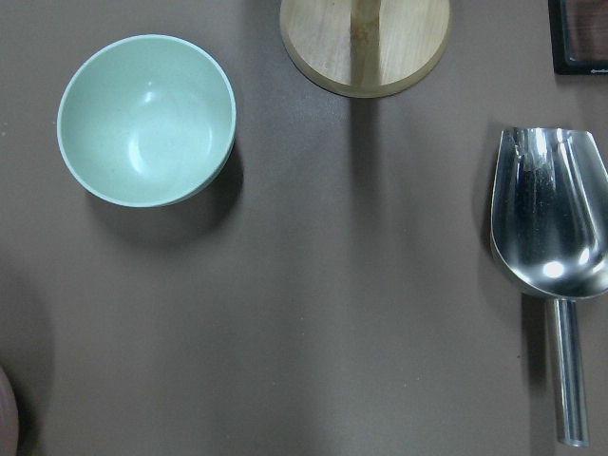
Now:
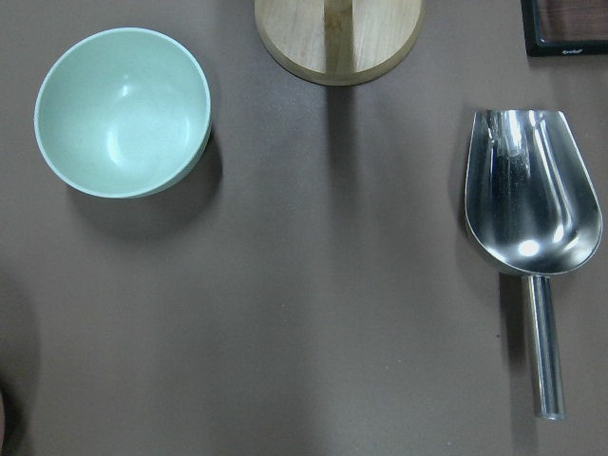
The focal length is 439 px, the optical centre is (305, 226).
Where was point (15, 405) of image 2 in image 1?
[28, 411]
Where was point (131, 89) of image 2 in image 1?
[154, 96]
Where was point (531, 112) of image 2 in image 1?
[559, 130]
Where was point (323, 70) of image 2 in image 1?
[348, 82]
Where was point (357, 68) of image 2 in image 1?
[383, 81]
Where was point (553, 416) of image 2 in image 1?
[577, 443]
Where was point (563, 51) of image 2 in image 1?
[592, 70]
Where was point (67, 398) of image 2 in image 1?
[81, 406]
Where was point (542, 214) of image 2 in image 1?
[568, 235]
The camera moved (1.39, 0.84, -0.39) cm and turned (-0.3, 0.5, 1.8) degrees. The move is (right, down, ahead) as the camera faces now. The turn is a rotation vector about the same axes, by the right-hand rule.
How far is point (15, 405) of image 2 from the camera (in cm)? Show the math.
In image 1: (28, 411)
Lens distortion: small
With the camera's turn undone = (28, 411) rotated by (0.3, -0.5, -1.8) degrees = (29, 418)
Shift in x = 29 - 15 = 14 px
Pixels from centre = 29 - 305 = -276 px
Depth = (focal length * move right - pixels from centre * move ahead) / shift = (439 * 1.39 - (-276) * (-0.39)) / 14 = (610.21 - 107.64) / 14 = 502.57 / 14 = 35.9 cm
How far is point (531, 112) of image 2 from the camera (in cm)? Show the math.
In image 1: (559, 130)
Lens distortion: small
With the camera's turn undone = (559, 130) rotated by (0.3, -0.5, -1.8) degrees = (551, 120)
Shift in x = 551 - 531 = 20 px
Pixels from centre = 551 - 305 = 246 px
Depth = (focal length * move right - pixels from centre * move ahead) / shift = (439 * 1.39 - 246 * (-0.39)) / 20 = (610.21 - (-95.94)) / 20 = 706.15 / 20 = 35.3 cm
